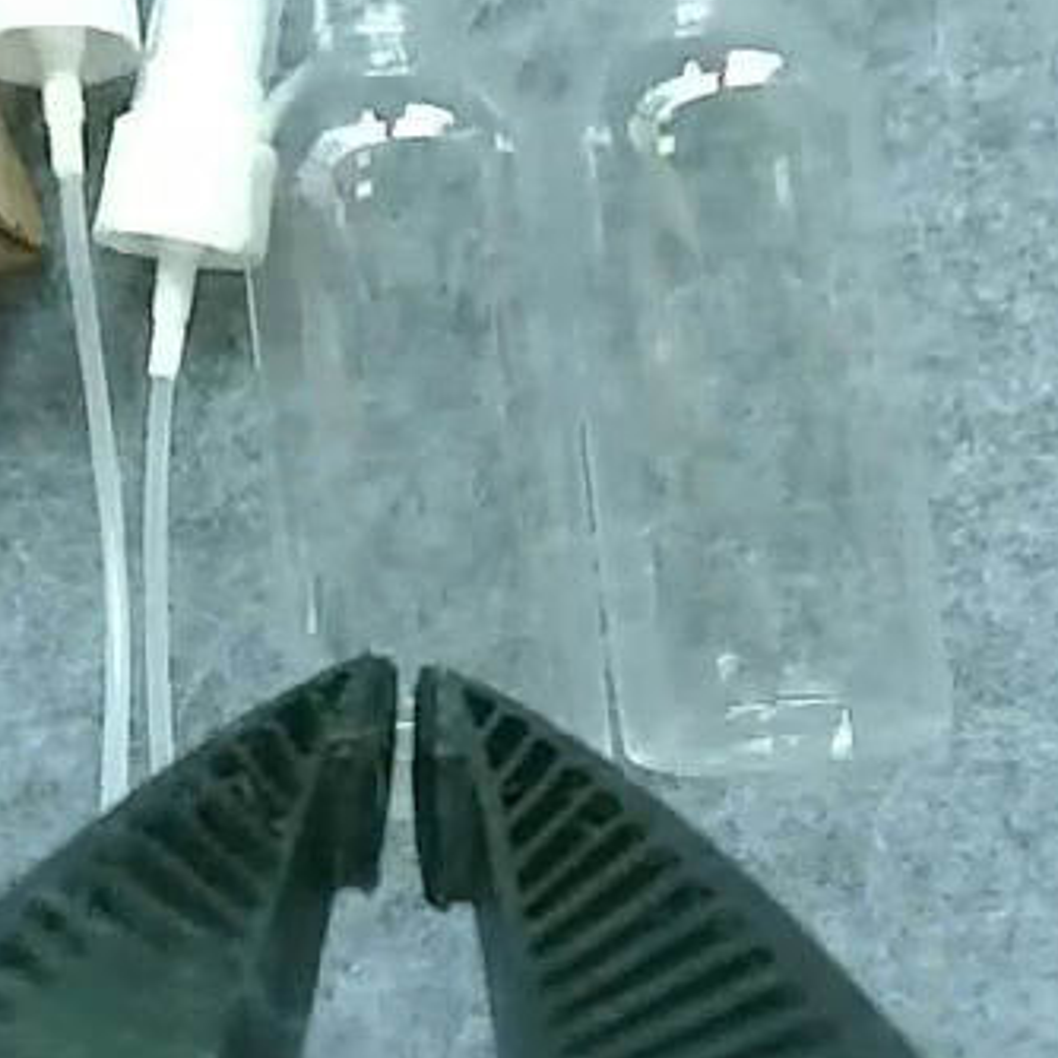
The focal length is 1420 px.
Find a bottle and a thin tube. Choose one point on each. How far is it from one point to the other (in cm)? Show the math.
Bottle: pixel (749, 445), depth: about 20.5 cm
Thin tube: pixel (159, 384), depth: about 20.0 cm
Gap across the image: about 8.4 cm
Depth gap = 20.5 - 20.0 = 0.5 cm
Distance = sqrt(gap across the image^2 + depth gap^2) = sqrt(8.4^2 + 0.5^2) = 8.4 cm
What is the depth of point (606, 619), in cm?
20.5
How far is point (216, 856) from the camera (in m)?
0.10
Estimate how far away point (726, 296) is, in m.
0.21
